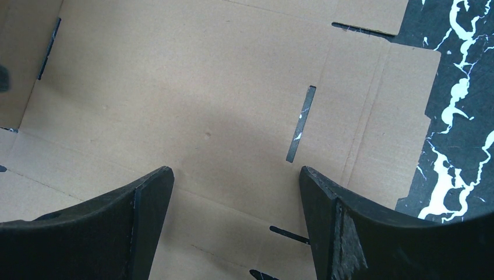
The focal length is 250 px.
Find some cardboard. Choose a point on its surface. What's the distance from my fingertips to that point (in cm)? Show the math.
Where the fingertips would meet: at (234, 172), depth ≈ 14.9 cm
Cardboard: at (204, 99), depth ≈ 16.8 cm
Forward = object depth - fingertip depth = 16.8 - 14.9 = 1.9 cm
Right of the fingertips ≈ -2.1 cm
Down from the fingertips ≈ -4.6 cm
Distance = sqrt(forward^2 + right^2 + down^2) = sqrt(1.9^2 + (-2.1)^2 + (-4.6)^2) = 5.4 cm
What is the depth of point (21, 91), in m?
0.183
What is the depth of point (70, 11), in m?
0.190
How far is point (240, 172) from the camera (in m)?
0.160
